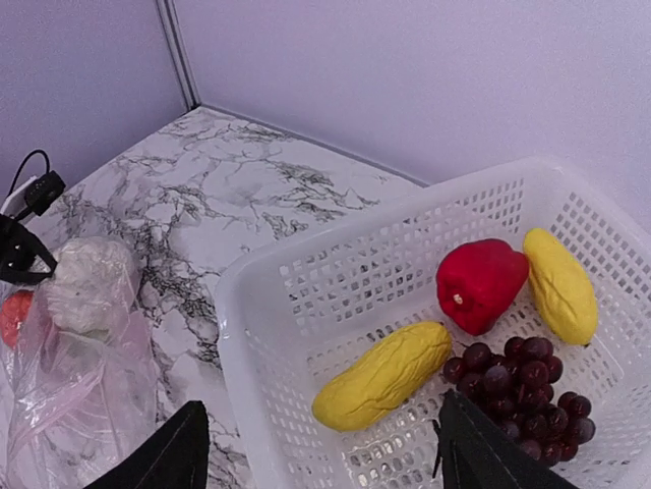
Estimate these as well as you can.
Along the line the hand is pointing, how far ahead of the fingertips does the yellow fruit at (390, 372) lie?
10.6cm

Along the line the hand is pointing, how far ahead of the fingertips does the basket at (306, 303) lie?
16.6cm

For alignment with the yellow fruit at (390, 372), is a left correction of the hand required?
No

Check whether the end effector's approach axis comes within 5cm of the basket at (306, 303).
No

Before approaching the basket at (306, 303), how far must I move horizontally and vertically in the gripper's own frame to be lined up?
Left: 0.9cm, down: 7.8cm

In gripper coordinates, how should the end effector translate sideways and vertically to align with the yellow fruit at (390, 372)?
Right: 5.1cm, down: 9.6cm

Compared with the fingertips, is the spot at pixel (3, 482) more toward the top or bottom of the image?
Bottom

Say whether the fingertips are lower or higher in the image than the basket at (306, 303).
Lower

